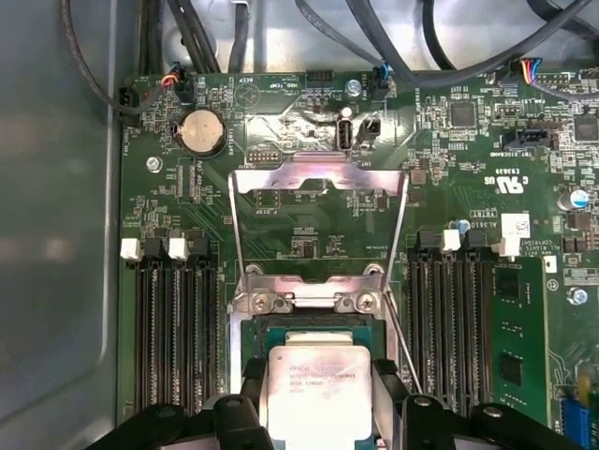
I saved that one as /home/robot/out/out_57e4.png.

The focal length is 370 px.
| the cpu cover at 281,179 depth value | 17.2 cm |
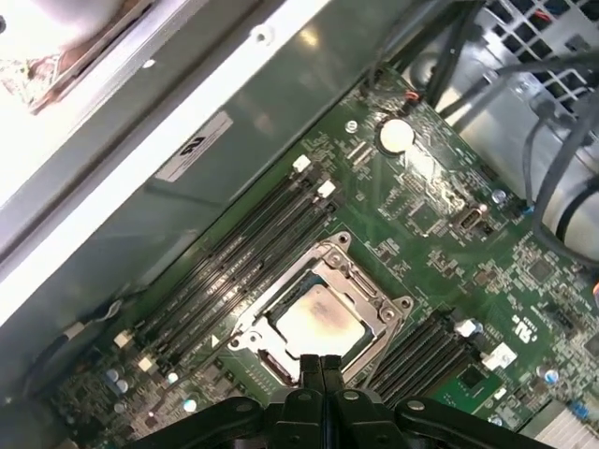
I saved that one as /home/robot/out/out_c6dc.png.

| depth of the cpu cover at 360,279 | 22.5 cm |
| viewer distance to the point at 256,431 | 10.2 cm |
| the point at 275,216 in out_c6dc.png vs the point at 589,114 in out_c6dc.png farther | the point at 275,216 in out_c6dc.png |
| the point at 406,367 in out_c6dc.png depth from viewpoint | 22.6 cm |
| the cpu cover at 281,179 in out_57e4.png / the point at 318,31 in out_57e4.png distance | 8.5 cm |
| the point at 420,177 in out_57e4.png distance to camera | 17.1 cm |
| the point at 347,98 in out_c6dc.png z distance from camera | 22.9 cm |
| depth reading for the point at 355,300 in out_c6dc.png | 22.3 cm |
